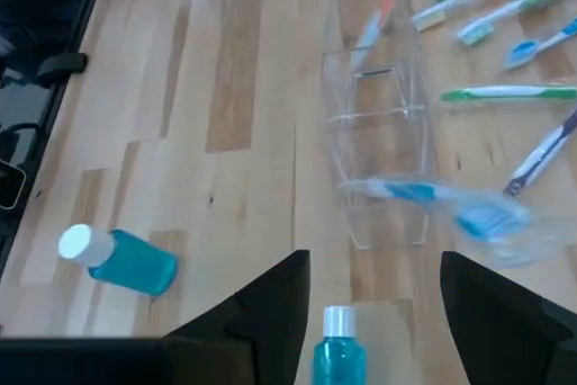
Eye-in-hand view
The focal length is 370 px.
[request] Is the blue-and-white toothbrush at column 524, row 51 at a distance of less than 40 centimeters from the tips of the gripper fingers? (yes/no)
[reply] Yes
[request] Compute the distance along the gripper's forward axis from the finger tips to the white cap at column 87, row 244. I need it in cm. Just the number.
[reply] 9.8
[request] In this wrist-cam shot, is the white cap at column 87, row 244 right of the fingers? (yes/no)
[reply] No
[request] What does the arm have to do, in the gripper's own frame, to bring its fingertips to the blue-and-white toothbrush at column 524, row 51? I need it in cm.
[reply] right by 14.7, up by 6.8, forward by 24.3
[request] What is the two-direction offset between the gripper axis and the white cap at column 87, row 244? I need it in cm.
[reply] left by 16.3, down by 4.4
